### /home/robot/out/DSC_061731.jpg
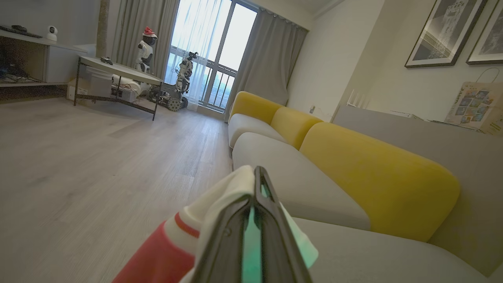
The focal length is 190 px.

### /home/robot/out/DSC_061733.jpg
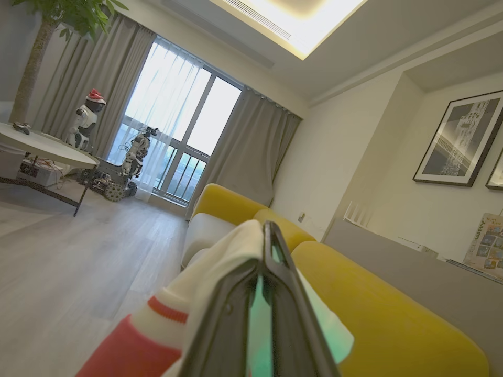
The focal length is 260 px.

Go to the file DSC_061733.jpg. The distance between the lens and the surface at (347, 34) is 2.3 meters.
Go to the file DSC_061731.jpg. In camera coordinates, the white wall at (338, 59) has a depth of 2.4 meters.
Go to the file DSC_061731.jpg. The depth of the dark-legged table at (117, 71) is 1.8 meters.
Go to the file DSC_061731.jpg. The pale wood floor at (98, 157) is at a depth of 1.2 meters.
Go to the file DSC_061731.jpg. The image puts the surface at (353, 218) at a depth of 0.8 meters.
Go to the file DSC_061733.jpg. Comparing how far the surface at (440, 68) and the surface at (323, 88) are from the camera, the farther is the surface at (323, 88).
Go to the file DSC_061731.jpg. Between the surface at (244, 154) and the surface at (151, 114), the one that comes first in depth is the surface at (244, 154).
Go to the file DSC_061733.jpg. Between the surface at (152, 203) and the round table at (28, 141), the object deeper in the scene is the surface at (152, 203).
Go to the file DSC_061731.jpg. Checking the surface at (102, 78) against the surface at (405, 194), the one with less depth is the surface at (405, 194).
